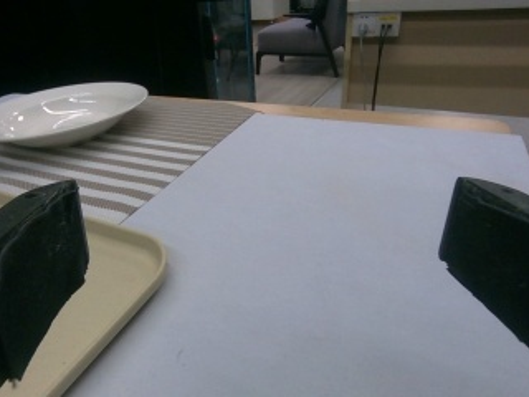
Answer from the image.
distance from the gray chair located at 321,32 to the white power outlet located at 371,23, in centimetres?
187.8cm.

